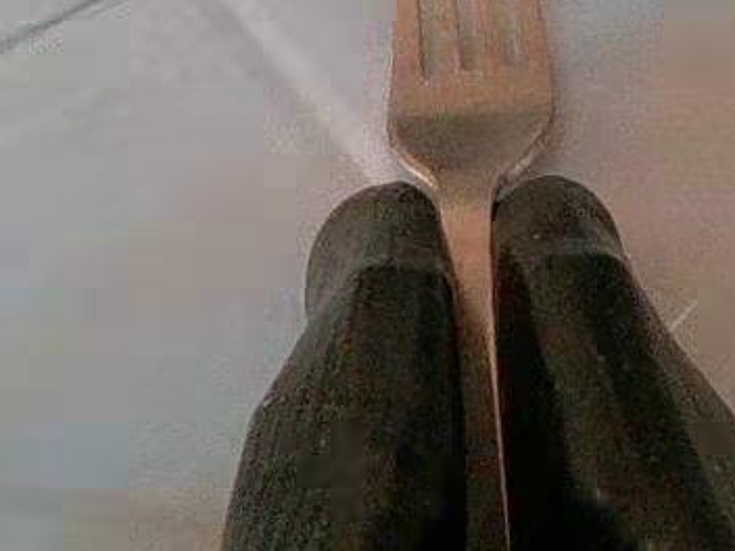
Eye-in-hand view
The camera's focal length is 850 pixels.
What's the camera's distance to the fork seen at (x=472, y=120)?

11.9 centimetres from the camera.

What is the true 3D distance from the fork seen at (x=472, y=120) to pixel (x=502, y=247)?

Roughly 3.3 centimetres.

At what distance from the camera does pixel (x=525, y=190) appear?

About 10.2 centimetres from the camera.

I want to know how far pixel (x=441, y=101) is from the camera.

Depth: 12.1 centimetres.

